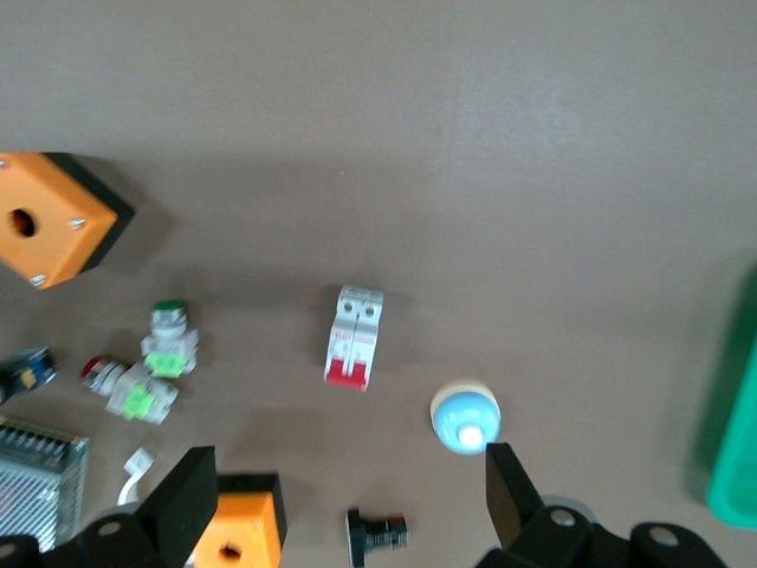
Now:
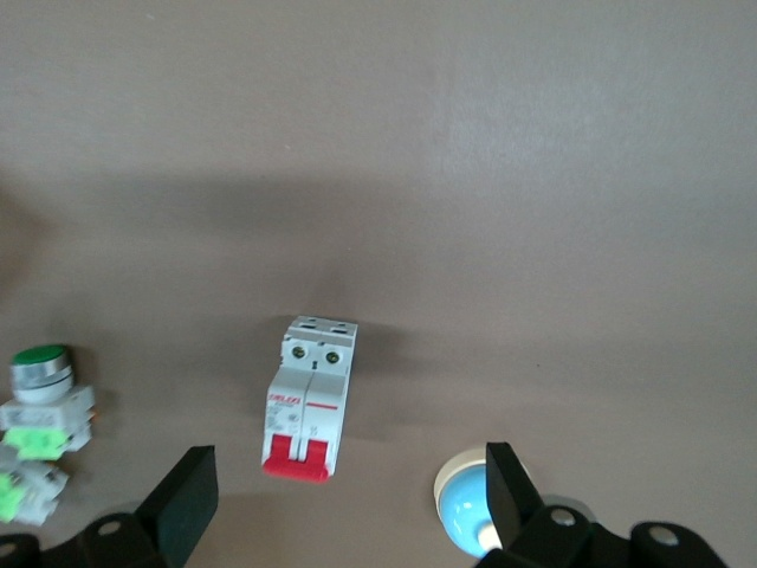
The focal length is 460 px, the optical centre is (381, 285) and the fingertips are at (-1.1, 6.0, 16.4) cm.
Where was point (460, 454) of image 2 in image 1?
[450, 383]
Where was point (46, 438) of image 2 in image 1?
[172, 361]
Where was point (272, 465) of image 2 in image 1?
[331, 378]
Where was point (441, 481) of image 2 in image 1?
[436, 400]
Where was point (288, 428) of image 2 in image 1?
[341, 355]
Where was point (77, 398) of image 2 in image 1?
[189, 336]
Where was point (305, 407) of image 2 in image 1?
[353, 341]
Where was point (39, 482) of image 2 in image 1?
[161, 393]
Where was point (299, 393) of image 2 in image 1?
[350, 332]
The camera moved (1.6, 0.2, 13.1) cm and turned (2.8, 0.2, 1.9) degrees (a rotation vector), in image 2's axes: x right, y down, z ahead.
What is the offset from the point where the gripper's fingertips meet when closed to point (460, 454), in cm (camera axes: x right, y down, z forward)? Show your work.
Match in image 1: (450, 383)
Lens distortion: small
With the camera's turn undone = (450, 383) rotated by (-2.8, -0.2, -1.9) degrees = (453, 404)
Parallax in y = 404 − 454 = -50 px
Pixels from centre = 404 − 285 = 119 px
Depth = (focal length × move down − pixels from centre × move ahead) / parallax = (460 × 0.2 − 119 × 13.1) / (-50) = (92 − 1558.9) / (-50) = -1466.9 / (-50) = 29.3 cm
Right of the camera = (x − centre x) × depth / focal length = (460 − 381) × 29.3 / 460 = 5.0 cm
Down from the camera = (y − centre y) × depth / focal length = (454 − 285) × 29.3 / 460 = 10.8 cm
Offset = (right, down, depth) − fingertips = (5.0, 10.8, 29.3) − (-1.1, 6.0, 16.4) = (6.1, 4.8, 12.9) cm
If I closed now, would that point be between the fingertips? no
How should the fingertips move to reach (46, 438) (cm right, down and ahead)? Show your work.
Match in image 1: (172, 361)
Lens distortion: small
With the camera's turn undone = (172, 361) rotated by (-2.8, -0.2, -1.9) degrees = (171, 391)
Parallax in x = 171 − 46 = 125 px
Pixels from centre = 171 − 381 = -210 px
Depth = (focal length × move right − pixels from centre × move ahead) / parallax = (460 × 1.6 − (-210) × 13.1) / 125 = (736 − (-2751)) / 125 = 3487 / 125 = 27.9 cm
Right of the camera ≈ -20.6 cm
Down from the camera ≈ 9.4 cm
Offset = (right, down, depth) − fingertips = (-20.6, 9.4, 27.9) − (-1.1, 6.0, 16.4) = (-19.5, 3.4, 11.5) cm
If I closed now, would that point be between the fingertips? no
